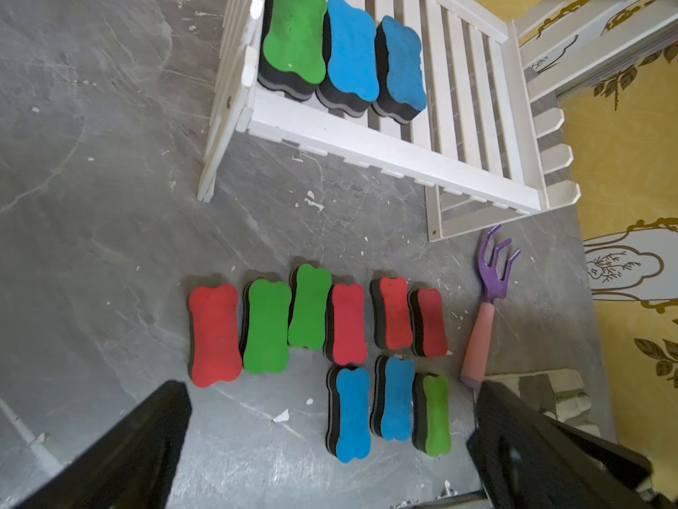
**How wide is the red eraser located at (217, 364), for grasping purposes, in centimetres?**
About 3.4 cm.

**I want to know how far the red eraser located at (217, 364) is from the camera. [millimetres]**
Its depth is about 241 mm.

